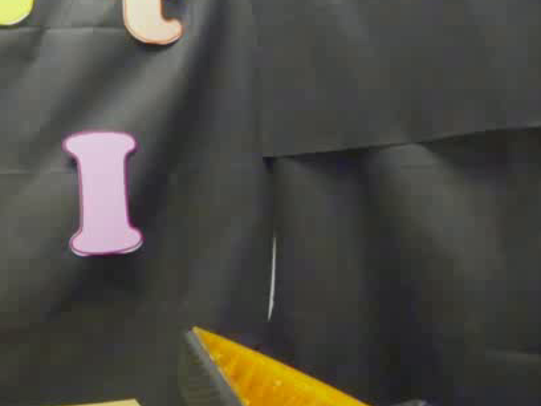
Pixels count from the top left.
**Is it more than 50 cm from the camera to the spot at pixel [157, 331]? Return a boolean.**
True

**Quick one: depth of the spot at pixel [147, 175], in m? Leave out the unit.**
0.928

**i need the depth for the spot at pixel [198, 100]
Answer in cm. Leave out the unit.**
102.3

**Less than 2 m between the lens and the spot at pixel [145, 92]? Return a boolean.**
True

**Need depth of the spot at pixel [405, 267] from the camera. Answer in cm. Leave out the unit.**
86.0

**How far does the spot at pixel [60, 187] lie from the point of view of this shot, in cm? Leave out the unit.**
81.7

